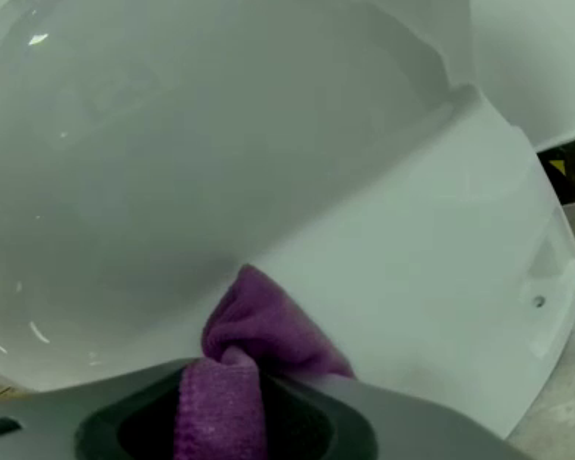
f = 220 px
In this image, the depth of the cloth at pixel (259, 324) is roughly 9.9 cm.
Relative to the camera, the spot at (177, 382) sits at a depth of 6.4 cm.
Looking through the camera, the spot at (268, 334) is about 9.8 cm away.
